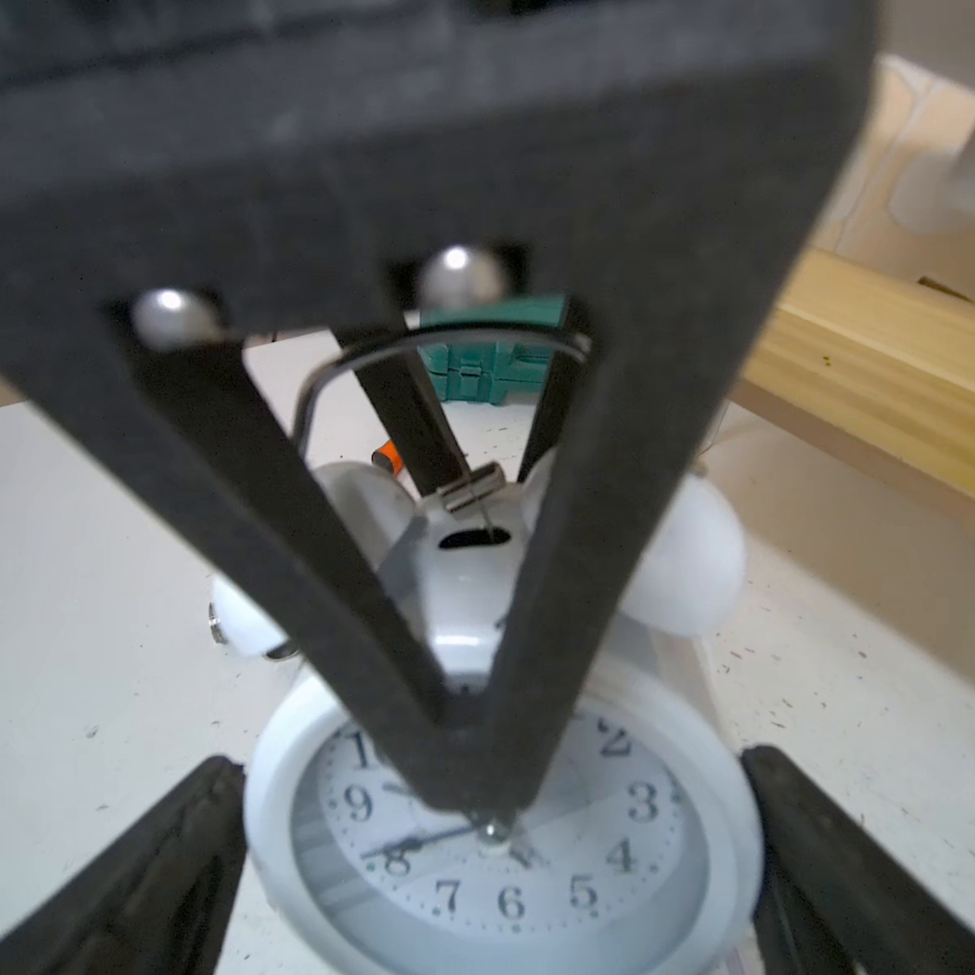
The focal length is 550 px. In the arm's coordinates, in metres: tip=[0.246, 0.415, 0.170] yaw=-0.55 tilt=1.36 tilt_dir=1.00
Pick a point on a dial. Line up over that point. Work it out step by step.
Dial: at (497, 877)
Spot straight below the gripper: (484, 788)
Error right in the picture ≈ 0.004 m
Error up in the picture ≈ -0.008 m
Picture right, in the arm's axes = (cos(yaw), sin(yaw)) = (cos(-0.55), sin(-0.55)) = (0.853, -0.523)
Picture up, in the arm's axes = (-sin(yaw), cos(yaw)) = (0.523, 0.853)
Move = error right × picture right + error up × picture up = 0.004 × (0.853, -0.523) + (-0.008) × (0.523, 0.853) = (-0.001, -0.009) m
Goal = tip + move = (0.246, 0.415) + (-0.001, -0.009) = (0.245, 0.406) m
Distance to move = √((-0.001)² + (-0.009)²) = 0.009 m
Already lined up (within 0.02 m)? 0.009 < 0.02, so yes
